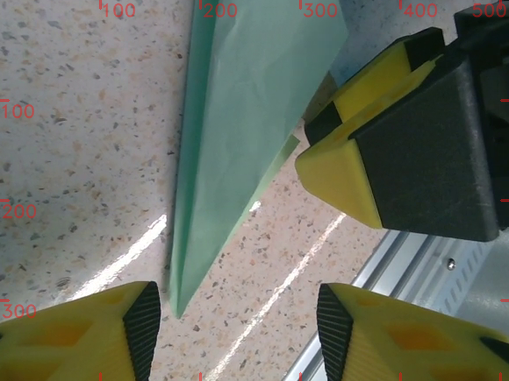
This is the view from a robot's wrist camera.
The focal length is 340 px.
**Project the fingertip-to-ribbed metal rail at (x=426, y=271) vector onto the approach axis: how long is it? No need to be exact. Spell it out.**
fourteen centimetres

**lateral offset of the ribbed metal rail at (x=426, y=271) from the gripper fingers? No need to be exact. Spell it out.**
right by fifteen centimetres

